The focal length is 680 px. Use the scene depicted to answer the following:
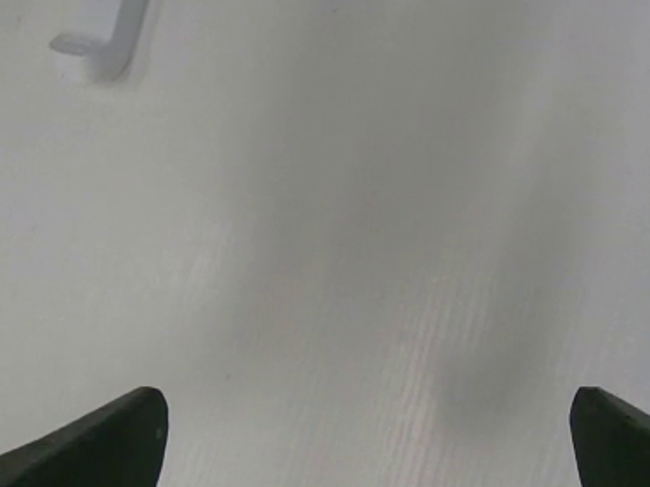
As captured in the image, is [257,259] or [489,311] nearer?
[489,311]

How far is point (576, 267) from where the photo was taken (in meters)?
0.286

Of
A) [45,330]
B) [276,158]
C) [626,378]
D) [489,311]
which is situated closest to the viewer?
[626,378]

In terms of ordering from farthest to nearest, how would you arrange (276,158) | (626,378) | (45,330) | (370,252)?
(45,330)
(276,158)
(370,252)
(626,378)

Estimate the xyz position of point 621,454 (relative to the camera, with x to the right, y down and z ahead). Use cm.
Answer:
(5.3, 3.7, 11.4)

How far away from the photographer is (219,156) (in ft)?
1.159

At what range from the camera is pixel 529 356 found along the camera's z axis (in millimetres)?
287

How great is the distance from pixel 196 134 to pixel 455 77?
0.134 metres

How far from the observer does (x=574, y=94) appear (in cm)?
29.7

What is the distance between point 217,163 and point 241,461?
14.9 cm

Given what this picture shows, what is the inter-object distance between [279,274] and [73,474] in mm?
231

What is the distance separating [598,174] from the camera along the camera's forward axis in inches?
11.34

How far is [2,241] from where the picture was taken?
39.3cm

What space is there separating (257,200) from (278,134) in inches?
1.33

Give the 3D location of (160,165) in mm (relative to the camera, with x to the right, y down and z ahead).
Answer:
(-84, -39, 365)

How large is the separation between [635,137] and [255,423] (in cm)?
21.7

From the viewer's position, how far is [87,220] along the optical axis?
376mm

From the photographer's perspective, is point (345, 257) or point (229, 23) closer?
point (345, 257)

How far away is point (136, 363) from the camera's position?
35.4cm

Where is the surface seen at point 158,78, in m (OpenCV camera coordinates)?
(-0.086, -0.085, 0.372)

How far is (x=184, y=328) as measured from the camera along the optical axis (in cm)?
34.7

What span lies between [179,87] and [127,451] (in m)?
0.271

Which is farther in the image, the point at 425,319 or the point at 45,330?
the point at 45,330
